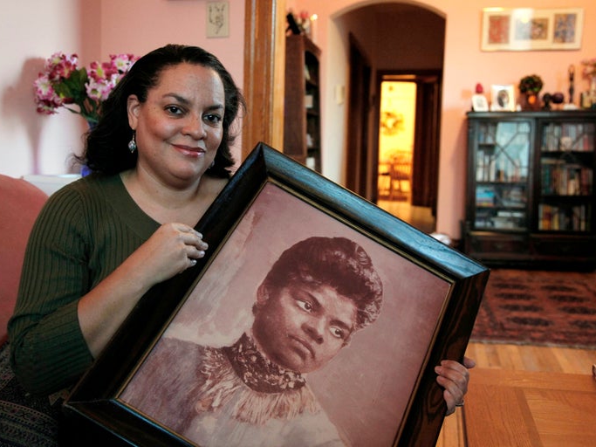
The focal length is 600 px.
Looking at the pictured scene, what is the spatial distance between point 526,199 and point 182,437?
5.59 meters

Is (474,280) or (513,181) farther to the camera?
(513,181)

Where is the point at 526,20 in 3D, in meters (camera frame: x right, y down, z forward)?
(2.25, -1.99, 5.85)

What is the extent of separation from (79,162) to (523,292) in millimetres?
4162

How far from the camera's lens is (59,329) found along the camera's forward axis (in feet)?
3.19

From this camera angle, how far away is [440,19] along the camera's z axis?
850cm

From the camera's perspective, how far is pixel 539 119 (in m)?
5.69

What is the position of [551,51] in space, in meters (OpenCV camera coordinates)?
(2.49, -1.69, 5.86)

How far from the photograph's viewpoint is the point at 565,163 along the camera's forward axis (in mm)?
5768

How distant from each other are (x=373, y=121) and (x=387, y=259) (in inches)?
337

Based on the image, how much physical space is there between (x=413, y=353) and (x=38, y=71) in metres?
2.21

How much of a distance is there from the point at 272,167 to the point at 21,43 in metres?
1.85

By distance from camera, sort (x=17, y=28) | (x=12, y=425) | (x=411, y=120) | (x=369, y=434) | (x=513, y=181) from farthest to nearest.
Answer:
(x=411, y=120)
(x=513, y=181)
(x=17, y=28)
(x=12, y=425)
(x=369, y=434)

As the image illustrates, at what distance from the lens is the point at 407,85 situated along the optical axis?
14.1 m

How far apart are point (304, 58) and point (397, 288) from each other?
169 inches

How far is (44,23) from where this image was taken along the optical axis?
2562 mm

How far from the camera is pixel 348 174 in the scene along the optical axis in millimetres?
7555

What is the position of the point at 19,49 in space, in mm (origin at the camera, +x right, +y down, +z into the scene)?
(-1111, -695, 2388)

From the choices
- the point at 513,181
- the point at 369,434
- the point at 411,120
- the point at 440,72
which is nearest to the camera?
the point at 369,434

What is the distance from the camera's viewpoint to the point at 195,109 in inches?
44.1

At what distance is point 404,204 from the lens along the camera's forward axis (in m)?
12.7

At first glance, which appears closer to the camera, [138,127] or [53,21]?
[138,127]

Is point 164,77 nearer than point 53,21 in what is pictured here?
Yes
